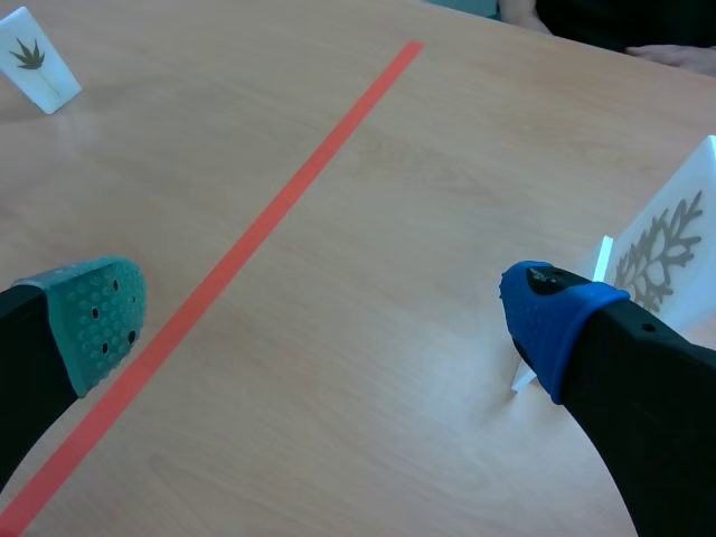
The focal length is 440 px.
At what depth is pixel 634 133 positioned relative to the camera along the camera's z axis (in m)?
0.46

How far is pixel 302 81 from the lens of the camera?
504 millimetres

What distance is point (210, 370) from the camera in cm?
32.7

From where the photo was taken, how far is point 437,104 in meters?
0.48

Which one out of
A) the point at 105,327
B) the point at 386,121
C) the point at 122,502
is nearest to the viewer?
the point at 105,327

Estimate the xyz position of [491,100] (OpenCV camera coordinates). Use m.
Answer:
(0.141, -0.186, 0.486)

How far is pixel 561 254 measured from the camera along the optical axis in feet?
1.25

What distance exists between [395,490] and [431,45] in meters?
0.50

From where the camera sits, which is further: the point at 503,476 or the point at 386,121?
the point at 386,121

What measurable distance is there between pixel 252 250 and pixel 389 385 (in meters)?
0.17

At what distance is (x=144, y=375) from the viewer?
1.064ft

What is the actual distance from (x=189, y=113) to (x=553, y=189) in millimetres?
389

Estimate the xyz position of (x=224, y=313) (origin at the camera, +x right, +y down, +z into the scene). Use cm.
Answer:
(-11.3, 3.8, 35.2)

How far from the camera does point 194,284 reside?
0.36 metres

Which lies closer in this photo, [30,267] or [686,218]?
[686,218]

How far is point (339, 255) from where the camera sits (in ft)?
1.25

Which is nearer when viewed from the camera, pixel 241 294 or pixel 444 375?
pixel 444 375

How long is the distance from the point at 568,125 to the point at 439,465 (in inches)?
14.68

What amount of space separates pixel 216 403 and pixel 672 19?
2.442 ft

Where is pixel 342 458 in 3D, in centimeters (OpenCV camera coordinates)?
(-1.5, 13.0, 29.6)

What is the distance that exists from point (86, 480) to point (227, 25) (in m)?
0.54

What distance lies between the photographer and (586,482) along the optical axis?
287 mm

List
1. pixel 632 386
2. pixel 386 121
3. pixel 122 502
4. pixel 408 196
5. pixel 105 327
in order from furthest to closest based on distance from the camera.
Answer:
pixel 386 121 → pixel 408 196 → pixel 122 502 → pixel 105 327 → pixel 632 386
